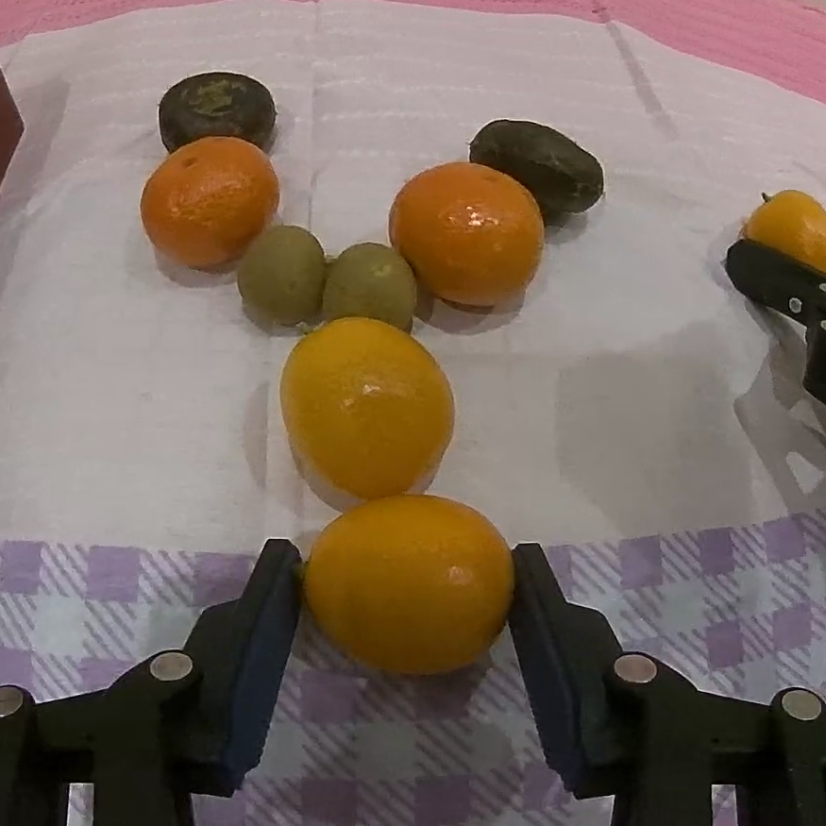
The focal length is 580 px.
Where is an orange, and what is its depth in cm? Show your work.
Position in the image: (406, 578)
Endpoints: (304, 584), (513, 584)
Apparent size = 513 - 304 = 209 px
True size ≈ 3.9 cm
Depth = focal length · true size / apparent size = 580 · 3.9 / 209 = 10.8 cm
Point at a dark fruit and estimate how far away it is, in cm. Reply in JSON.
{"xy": [564, 177], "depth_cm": 15.1}
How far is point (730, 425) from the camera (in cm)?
15.5
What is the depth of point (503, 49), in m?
0.217
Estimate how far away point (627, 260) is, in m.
0.175
